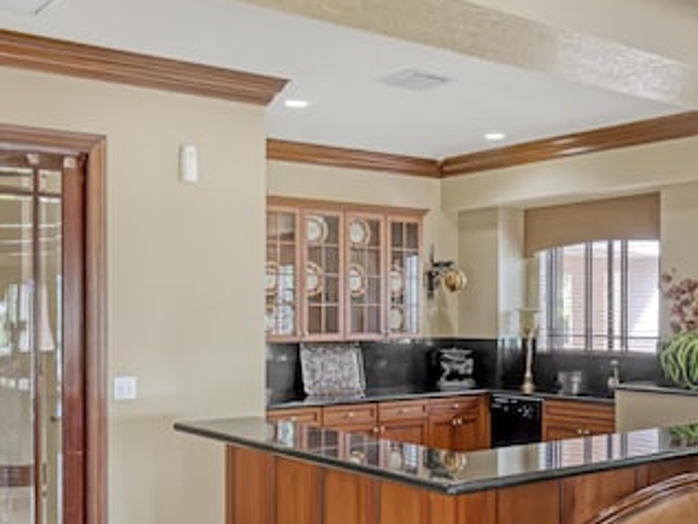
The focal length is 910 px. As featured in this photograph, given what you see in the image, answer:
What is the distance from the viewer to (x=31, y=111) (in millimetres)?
4344

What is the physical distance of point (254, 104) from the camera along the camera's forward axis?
497 centimetres

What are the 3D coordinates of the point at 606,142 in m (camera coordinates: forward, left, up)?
(6.16, -1.77, 0.82)

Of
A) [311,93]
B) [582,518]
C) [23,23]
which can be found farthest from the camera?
[311,93]

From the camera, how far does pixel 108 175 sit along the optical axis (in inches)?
179

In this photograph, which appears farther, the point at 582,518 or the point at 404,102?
the point at 404,102

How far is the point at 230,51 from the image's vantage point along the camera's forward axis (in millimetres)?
4399

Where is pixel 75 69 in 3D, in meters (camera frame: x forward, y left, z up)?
(4.43, 1.30, 0.92)

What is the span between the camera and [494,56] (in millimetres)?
2981

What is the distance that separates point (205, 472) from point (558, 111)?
9.81ft

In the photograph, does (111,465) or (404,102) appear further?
(404,102)

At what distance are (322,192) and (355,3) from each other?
174 inches

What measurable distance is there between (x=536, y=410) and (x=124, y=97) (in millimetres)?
3896

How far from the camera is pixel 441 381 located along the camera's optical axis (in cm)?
749

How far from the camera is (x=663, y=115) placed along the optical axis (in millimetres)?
5709

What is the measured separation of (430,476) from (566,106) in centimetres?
342

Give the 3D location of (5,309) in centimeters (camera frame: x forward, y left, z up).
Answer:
(435, 162, -23)

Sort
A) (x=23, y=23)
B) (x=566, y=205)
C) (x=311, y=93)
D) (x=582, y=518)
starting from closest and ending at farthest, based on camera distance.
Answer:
(x=582, y=518), (x=23, y=23), (x=311, y=93), (x=566, y=205)

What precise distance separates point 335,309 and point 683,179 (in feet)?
8.76

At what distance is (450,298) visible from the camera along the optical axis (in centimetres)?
766

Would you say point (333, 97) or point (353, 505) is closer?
point (353, 505)

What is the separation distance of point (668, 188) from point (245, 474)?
145 inches

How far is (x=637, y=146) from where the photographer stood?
600 centimetres
